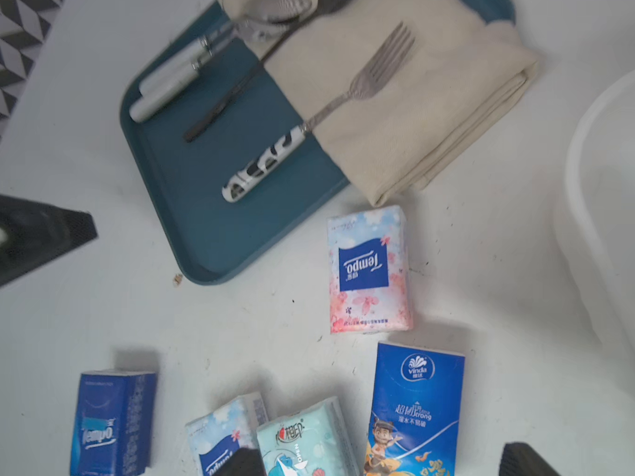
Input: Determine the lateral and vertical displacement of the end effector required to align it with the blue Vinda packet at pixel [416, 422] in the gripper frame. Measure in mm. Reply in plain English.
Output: The gripper should go 31mm right and 64mm down.
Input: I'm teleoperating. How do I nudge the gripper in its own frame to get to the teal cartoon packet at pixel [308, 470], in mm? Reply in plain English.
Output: Head 33mm left, 96mm down and 58mm forward.
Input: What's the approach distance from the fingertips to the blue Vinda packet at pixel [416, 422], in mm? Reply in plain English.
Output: 65mm ahead.
